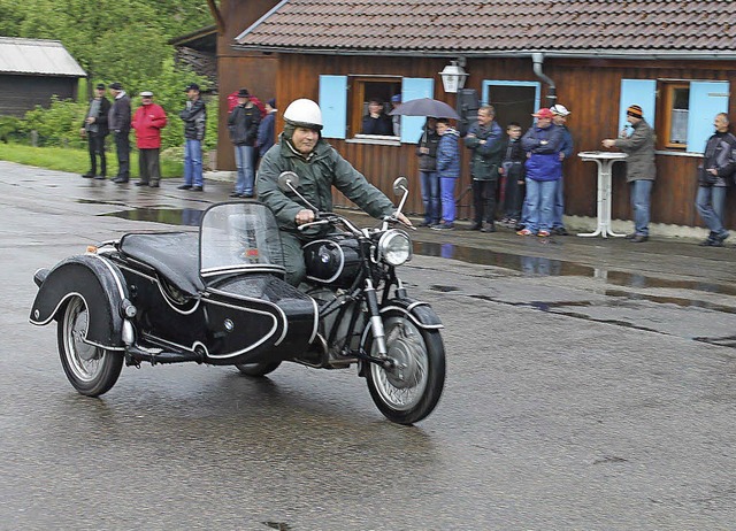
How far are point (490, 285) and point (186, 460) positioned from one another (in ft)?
23.2

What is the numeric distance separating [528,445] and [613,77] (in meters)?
13.1

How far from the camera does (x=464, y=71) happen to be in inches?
813

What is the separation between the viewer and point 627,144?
58.9ft

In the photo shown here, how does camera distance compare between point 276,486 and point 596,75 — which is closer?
point 276,486

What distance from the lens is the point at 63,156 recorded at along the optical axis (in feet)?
104

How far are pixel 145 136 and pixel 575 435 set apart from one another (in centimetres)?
1834

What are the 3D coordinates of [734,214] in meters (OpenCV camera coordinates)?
(5.18, -0.72, 17.83)

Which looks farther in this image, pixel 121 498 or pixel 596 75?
pixel 596 75

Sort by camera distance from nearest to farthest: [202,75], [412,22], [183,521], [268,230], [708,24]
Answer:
[183,521]
[268,230]
[708,24]
[412,22]
[202,75]

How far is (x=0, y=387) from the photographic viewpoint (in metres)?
7.76

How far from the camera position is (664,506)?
5.83m

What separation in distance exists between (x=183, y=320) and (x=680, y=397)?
3232mm

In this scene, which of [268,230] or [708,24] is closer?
[268,230]

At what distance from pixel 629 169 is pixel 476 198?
7.64ft

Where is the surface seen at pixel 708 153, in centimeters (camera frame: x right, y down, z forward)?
(466, -153, 1720)

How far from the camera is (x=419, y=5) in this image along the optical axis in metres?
21.9

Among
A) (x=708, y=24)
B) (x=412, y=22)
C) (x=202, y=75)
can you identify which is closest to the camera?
(x=708, y=24)

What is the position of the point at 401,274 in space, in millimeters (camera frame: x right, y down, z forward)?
(368, 94, 13680)

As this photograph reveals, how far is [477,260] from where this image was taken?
50.3 ft

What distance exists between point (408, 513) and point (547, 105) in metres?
14.8

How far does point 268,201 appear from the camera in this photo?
761 cm

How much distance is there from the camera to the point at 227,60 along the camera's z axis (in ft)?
90.7
